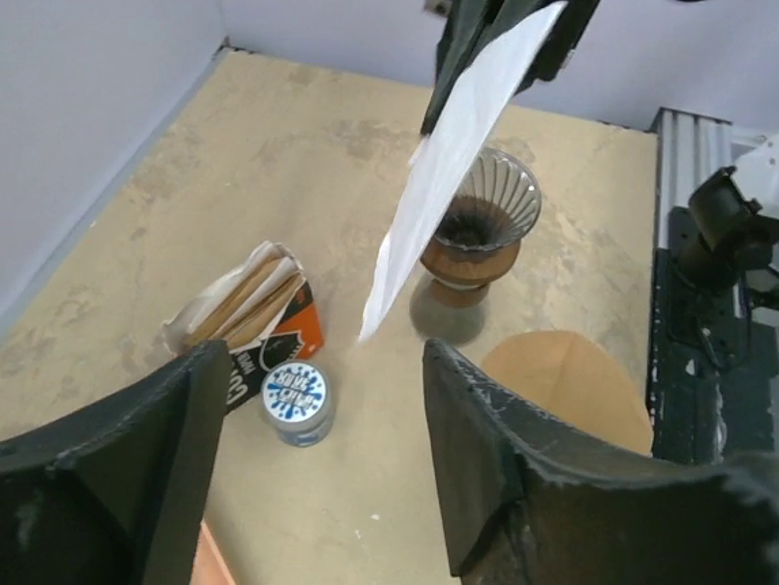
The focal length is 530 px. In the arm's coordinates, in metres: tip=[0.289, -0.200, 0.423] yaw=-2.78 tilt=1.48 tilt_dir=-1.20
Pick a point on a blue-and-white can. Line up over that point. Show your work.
Blue-and-white can: at (297, 393)
Where the gripper would land: (363, 563)
Gap right in the picture ≈ -0.056 m
Gap up in the picture ≈ 0.131 m
Picture right, in the arm's axes = (cos(yaw), sin(yaw)) = (cos(-2.78), sin(-2.78)) = (-0.935, -0.354)
Picture up, in the arm's axes = (-sin(yaw), cos(yaw)) = (0.354, -0.935)
Move = gap right × picture right + gap up × picture up = -0.056 × (-0.935, -0.354) + 0.131 × (0.354, -0.935) = (0.099, -0.103) m
Target = tip + move = (0.289, -0.200) + (0.099, -0.103) = (0.388, -0.303) m
Distance to move = √(0.099² + (-0.103)²) = 0.143 m
Lined up to begin with (within 0.02 m)? 0.143 ≥ 0.02, so no
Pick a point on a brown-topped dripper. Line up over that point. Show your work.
Brown-topped dripper: at (472, 251)
Where the gripper would land: (363, 563)
Gap right in the picture ≈ 0.098 m
Gap up in the picture ≈ 0.195 m
Picture right, in the arm's axes = (cos(yaw), sin(yaw)) = (cos(-2.78), sin(-2.78)) = (-0.935, -0.354)
Picture up, in the arm's axes = (-sin(yaw), cos(yaw)) = (0.354, -0.935)
Move = gap right × picture right + gap up × picture up = 0.098 × (-0.935, -0.354) + 0.195 × (0.354, -0.935) = (-0.023, -0.217) m
Target = tip + move = (0.289, -0.200) + (-0.023, -0.217) = (0.266, -0.417) m
Distance to move = √((-0.023)² + (-0.217)²) = 0.218 m
Lined up to begin with (within 0.02 m)? 0.218 ≥ 0.02, so no
